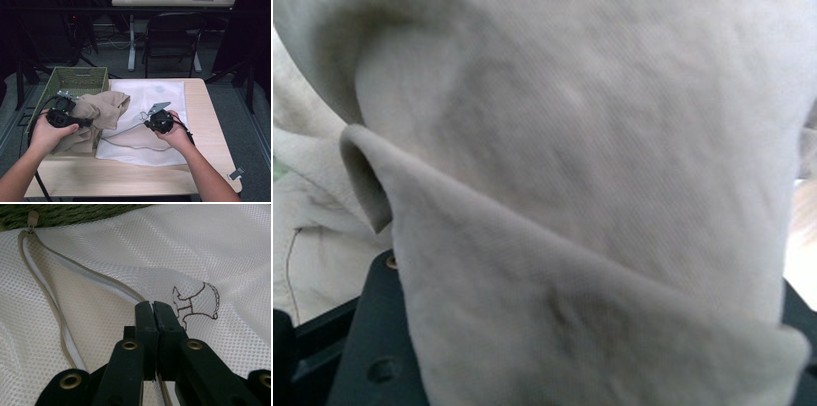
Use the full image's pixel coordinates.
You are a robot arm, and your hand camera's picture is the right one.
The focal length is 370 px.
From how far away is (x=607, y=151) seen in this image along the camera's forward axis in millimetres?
56

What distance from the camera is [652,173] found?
5.6 cm

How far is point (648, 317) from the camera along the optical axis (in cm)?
5.3

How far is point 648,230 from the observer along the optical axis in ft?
0.184

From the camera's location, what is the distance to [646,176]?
0.056m

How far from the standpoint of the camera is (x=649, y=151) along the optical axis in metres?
0.056

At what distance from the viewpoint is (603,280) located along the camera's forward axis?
0.177 ft

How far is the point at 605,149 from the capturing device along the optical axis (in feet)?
0.185
